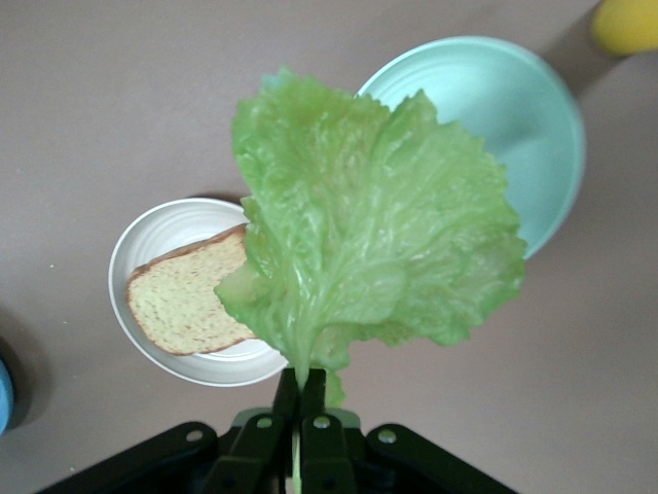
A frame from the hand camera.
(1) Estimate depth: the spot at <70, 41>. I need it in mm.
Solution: 337 mm
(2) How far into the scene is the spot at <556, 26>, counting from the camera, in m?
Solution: 0.303 m
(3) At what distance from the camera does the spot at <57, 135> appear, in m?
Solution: 0.365 m
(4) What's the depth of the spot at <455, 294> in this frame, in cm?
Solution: 14.4 cm
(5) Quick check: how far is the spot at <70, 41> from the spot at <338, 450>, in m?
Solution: 0.397 m
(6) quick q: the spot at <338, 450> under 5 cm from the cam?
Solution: no
